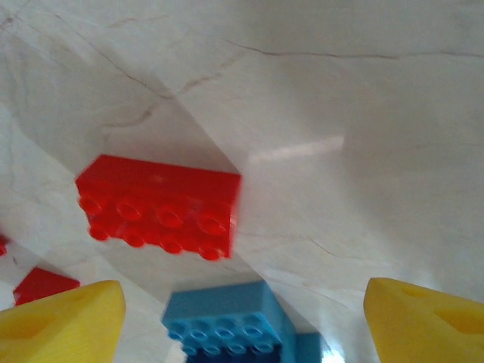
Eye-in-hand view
Query: Is the gripper located left or right of the red two-row brick seen at (159, 204) in the camera view?
Result: right
Query: To land on the red two-row brick seen at (159, 204), should the blue studded brick seen at (227, 318) move up or down on screen?
Result: up
Query: Would the gripper's fingertips be short of the red two-row brick seen at (159, 204) after a 6 centimeters push forward? (yes/no)
Result: No.
